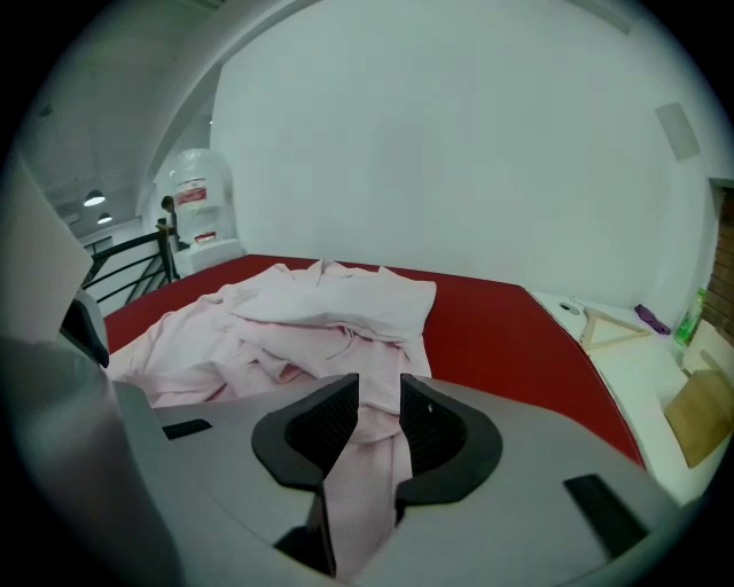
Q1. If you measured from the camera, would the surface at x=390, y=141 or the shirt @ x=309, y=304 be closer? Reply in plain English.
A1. The surface at x=390, y=141 and the shirt @ x=309, y=304 differ in depth, and the closer of them is the shirt @ x=309, y=304.

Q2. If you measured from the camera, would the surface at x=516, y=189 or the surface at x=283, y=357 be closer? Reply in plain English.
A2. The surface at x=516, y=189 and the surface at x=283, y=357 differ in depth, and the closer of them is the surface at x=283, y=357.

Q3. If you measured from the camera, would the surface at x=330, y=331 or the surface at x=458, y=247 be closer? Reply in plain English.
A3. The surface at x=330, y=331 and the surface at x=458, y=247 differ in depth, and the closer of them is the surface at x=330, y=331.

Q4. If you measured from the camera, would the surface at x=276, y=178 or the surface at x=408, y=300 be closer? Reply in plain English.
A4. The surface at x=276, y=178 and the surface at x=408, y=300 differ in depth, and the closer of them is the surface at x=408, y=300.

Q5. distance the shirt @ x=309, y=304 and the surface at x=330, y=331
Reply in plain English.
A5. The direct distance between the shirt @ x=309, y=304 and the surface at x=330, y=331 works out to 9.7 centimetres.

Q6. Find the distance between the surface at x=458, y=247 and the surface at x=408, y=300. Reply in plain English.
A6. Straight-line distance, the surface at x=458, y=247 to the surface at x=408, y=300: 28.3 centimetres.

